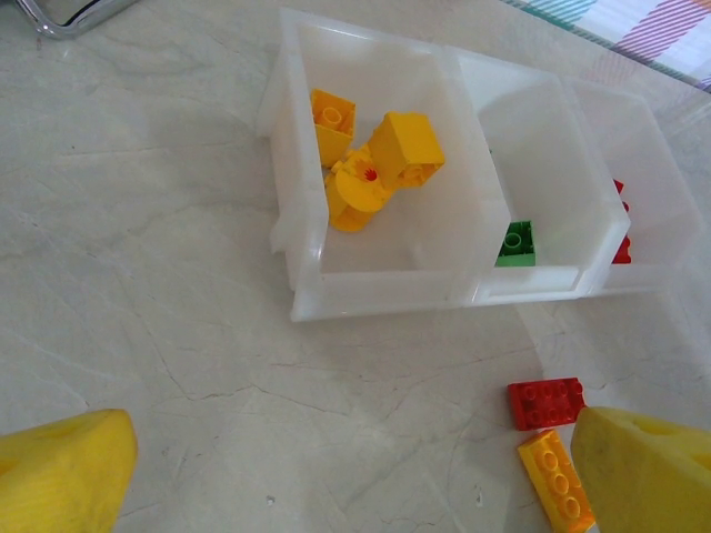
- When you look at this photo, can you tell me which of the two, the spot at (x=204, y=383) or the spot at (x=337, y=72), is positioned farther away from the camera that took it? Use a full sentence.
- Between the spot at (x=204, y=383) and the spot at (x=337, y=72), the greater distance from the camera belongs to the spot at (x=337, y=72).
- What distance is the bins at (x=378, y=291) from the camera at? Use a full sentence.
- The bins at (x=378, y=291) have a depth from the camera of 0.258m.
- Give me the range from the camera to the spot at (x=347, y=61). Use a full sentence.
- The scene depth at the spot at (x=347, y=61) is 0.294m.
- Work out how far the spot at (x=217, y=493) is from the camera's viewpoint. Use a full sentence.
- The estimated depth of the spot at (x=217, y=493) from the camera is 0.221m.
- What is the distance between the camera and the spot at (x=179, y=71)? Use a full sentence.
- The distance between the lens and the spot at (x=179, y=71) is 0.307m.
